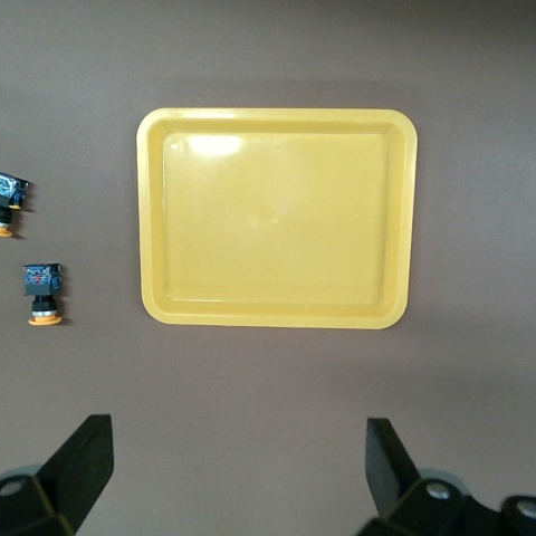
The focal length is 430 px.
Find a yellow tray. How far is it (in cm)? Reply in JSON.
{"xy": [277, 211], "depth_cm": 55.1}
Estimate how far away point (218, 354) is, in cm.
58.4
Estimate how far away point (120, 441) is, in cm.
61.2
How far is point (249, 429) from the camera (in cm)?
59.8
